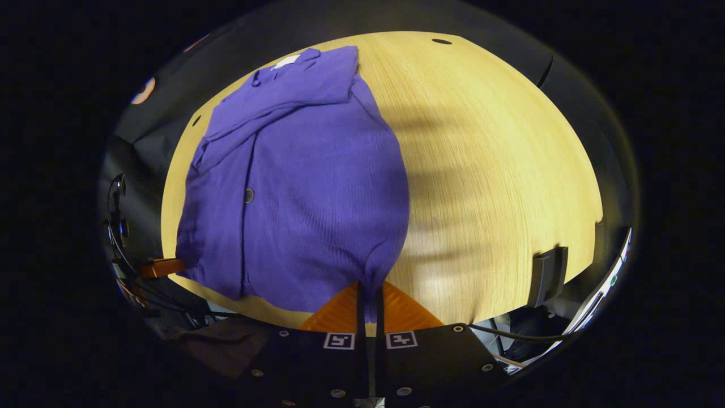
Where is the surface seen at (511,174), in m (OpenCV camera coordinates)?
(0.162, -0.044, 0.147)

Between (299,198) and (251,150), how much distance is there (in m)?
0.121

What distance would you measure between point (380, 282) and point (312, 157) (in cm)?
15.7

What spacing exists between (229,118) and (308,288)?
1.208 feet

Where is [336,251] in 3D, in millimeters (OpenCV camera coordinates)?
(-25, 43, 158)

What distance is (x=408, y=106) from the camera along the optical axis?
18.5 cm

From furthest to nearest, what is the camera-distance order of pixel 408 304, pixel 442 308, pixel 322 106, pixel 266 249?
1. pixel 322 106
2. pixel 266 249
3. pixel 442 308
4. pixel 408 304

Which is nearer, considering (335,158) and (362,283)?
(362,283)

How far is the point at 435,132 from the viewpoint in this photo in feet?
0.564

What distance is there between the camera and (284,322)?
168mm

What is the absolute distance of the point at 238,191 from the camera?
0.193m

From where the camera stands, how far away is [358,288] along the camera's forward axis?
135mm

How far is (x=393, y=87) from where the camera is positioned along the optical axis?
19.6cm

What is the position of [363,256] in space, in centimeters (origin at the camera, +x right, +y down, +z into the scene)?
(0.0, 4.7, 15.7)

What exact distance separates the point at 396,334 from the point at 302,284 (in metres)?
0.121

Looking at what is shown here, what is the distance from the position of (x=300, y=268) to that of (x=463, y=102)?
0.978 feet

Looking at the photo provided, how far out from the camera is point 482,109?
16.7 centimetres

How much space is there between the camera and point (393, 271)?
155 millimetres

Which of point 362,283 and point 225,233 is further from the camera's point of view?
point 225,233

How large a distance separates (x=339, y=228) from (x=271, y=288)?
115 millimetres

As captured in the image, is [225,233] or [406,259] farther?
[225,233]

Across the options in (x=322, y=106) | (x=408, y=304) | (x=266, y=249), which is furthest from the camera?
(x=322, y=106)

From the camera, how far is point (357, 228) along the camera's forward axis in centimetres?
16.0
